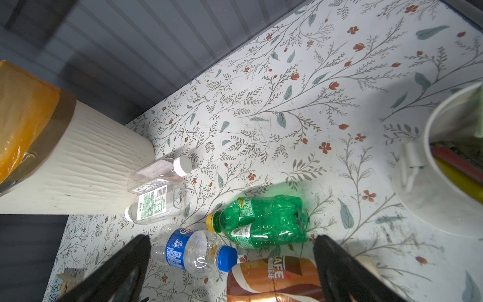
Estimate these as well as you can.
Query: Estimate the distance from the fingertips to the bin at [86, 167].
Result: 379 millimetres.
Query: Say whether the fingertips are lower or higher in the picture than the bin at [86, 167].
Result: Lower.
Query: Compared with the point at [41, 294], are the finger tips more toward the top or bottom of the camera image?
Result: Top.
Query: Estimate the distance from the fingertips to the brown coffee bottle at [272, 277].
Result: 134 millimetres.
